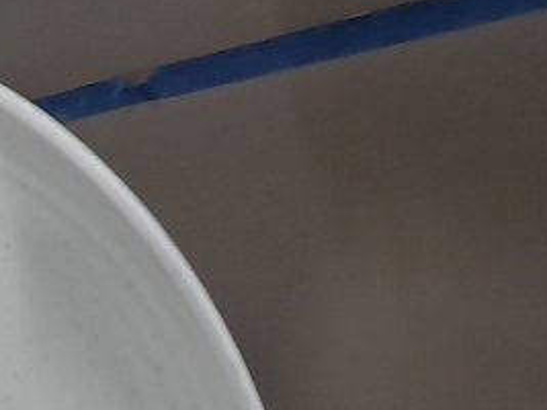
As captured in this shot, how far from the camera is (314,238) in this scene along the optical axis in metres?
0.268

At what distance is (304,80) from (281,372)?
8.4 cm

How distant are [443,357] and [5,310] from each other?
0.391 feet

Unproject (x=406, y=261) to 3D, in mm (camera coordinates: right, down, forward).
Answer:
(35, 15, 256)

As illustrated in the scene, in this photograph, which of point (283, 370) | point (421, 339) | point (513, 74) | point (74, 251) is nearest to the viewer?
point (74, 251)

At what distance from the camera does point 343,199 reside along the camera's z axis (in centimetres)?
26.2

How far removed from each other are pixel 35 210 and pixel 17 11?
14.1 centimetres

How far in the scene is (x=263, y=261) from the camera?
0.276m

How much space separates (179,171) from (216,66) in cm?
3.4

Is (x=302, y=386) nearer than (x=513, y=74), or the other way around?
(x=513, y=74)

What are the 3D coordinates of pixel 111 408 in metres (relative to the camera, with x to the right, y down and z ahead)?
(-0.031, 0.039, 0.187)

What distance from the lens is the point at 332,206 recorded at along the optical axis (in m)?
0.264

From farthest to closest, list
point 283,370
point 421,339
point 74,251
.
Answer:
point 283,370 → point 421,339 → point 74,251

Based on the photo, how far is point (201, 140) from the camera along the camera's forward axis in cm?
27.9

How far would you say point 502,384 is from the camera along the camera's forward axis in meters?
0.250

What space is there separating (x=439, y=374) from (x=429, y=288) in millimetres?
23

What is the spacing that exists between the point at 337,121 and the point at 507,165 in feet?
0.153

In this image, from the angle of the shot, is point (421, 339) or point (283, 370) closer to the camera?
point (421, 339)

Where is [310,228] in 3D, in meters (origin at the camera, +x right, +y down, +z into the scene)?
(0.010, 0.006, 0.268)

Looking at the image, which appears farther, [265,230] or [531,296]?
[265,230]

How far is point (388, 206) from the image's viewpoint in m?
0.256

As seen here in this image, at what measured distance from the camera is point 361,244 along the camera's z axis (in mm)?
262

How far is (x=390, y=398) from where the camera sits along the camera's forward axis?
26.5 cm
